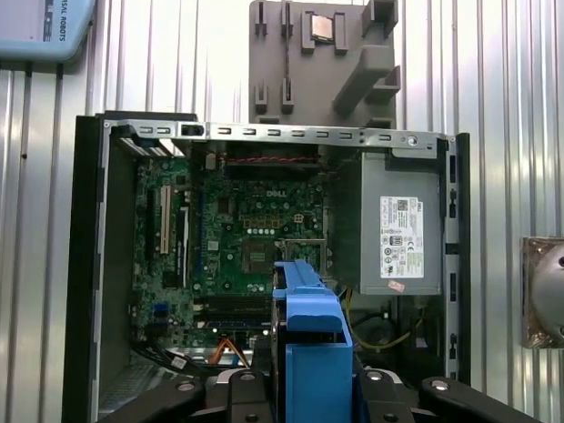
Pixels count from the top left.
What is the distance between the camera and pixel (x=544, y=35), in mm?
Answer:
Approx. 548 mm.
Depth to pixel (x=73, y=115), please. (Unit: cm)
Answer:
Approx. 48.4 cm.
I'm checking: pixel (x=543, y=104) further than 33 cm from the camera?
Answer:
Yes.
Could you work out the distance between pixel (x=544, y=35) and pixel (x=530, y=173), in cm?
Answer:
Approx. 21.6 cm.
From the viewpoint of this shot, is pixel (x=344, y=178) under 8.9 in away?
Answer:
No.
